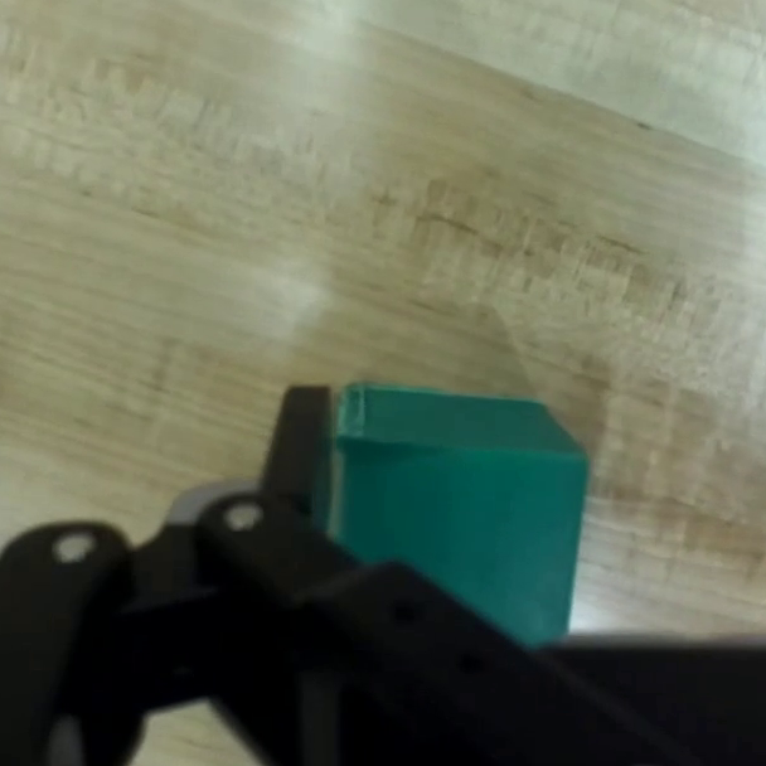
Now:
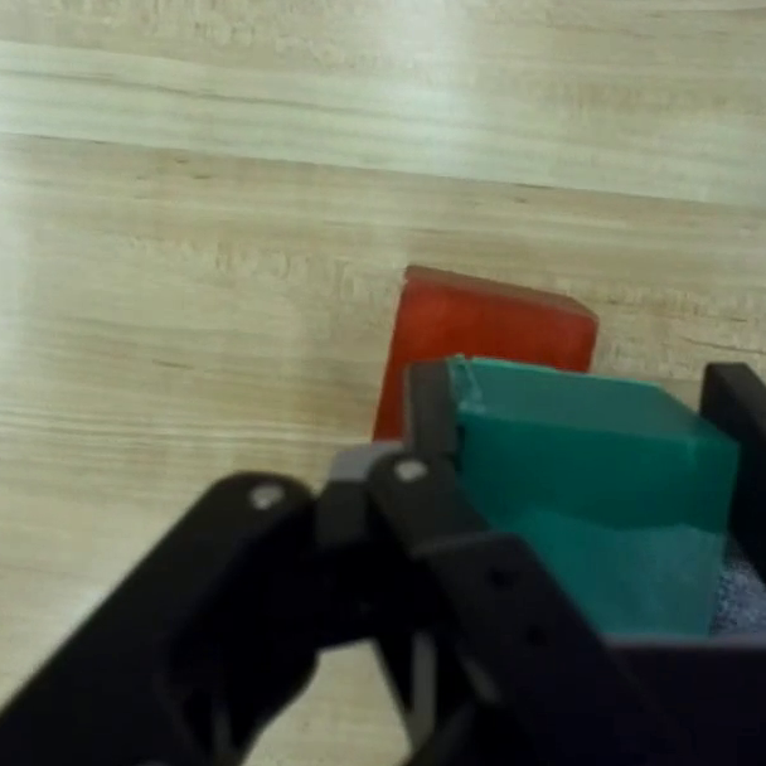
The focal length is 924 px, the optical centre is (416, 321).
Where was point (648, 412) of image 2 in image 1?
moved
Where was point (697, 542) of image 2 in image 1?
moved
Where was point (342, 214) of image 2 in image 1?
out of view
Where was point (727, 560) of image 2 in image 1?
moved
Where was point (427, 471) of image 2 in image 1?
on the gripper
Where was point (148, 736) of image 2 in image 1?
on the gripper
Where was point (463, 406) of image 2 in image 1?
on the gripper
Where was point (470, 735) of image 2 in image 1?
on the gripper
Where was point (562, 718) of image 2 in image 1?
on the gripper
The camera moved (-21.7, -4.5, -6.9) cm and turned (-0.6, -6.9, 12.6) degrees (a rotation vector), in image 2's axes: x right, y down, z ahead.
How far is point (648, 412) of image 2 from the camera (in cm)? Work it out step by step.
Same point in image 1: it moved, so can't triangulate
Depth by eye ≈ 16.6 cm
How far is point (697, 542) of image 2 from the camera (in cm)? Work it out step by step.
Same point in image 1: it moved, so can't triangulate
Depth by eye ≈ 15.2 cm
